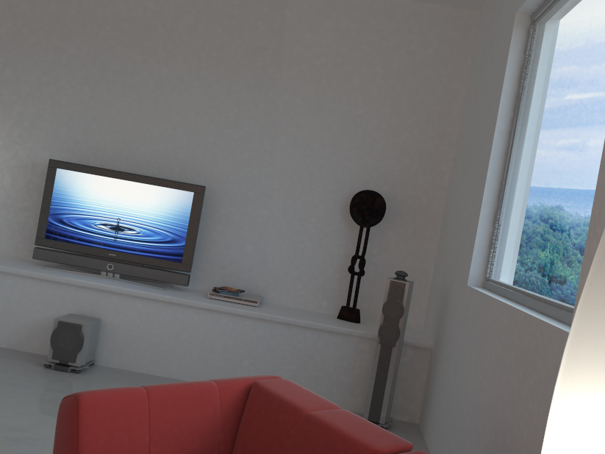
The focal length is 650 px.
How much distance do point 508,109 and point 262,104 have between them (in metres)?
2.35

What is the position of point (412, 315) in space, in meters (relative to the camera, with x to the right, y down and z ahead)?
(0.97, 0.78, 5.74)

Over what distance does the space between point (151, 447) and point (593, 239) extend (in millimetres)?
1707

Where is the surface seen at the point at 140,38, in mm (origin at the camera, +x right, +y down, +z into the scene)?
(-1446, -1677, 5858)

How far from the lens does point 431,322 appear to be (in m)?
5.36

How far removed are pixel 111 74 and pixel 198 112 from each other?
85 centimetres

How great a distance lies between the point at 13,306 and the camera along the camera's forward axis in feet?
17.4

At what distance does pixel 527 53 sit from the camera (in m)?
4.16

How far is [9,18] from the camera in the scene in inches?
233

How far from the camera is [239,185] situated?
229 inches

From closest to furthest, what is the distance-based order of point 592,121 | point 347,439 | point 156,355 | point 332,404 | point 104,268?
point 347,439
point 332,404
point 592,121
point 156,355
point 104,268

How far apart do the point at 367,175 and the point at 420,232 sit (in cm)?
69

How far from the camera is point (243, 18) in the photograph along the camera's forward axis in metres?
5.81

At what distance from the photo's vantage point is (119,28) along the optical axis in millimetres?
5866

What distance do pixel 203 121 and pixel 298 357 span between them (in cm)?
225

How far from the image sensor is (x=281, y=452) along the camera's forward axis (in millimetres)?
2410

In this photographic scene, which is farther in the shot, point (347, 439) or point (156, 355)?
point (156, 355)

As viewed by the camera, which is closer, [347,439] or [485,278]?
[347,439]

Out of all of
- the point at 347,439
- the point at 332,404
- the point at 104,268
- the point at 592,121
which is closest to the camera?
the point at 347,439

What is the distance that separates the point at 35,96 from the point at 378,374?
153 inches

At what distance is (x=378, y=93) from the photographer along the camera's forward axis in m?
5.75

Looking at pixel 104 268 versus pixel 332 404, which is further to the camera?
pixel 104 268

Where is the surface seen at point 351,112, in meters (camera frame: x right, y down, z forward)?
(0.43, -1.01, 5.76)
